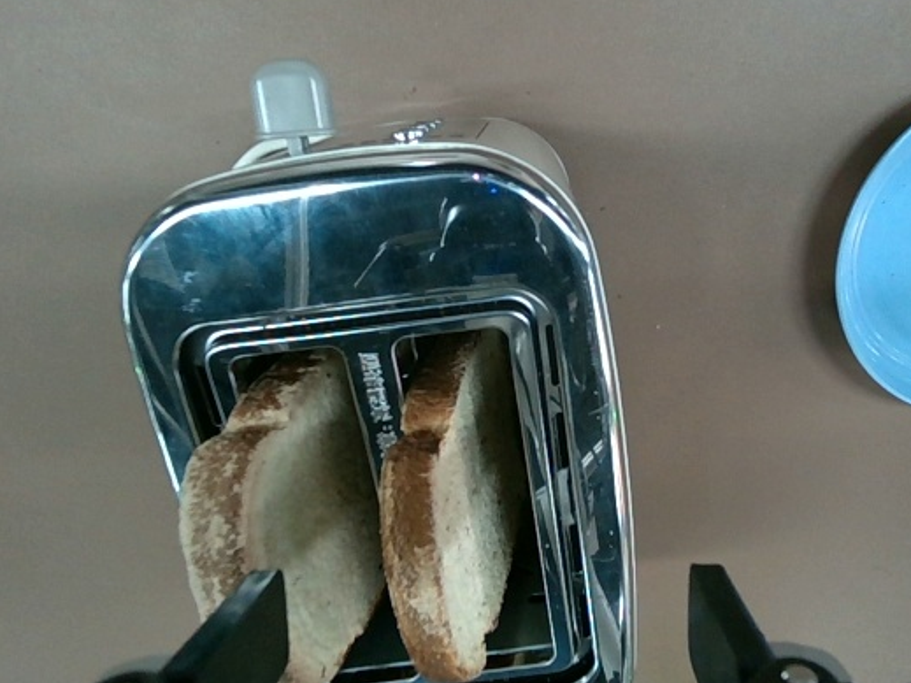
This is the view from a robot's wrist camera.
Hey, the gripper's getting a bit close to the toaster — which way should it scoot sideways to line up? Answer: left
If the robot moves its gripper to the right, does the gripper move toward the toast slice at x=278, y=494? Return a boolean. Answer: false
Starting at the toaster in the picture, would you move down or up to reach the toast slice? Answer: down
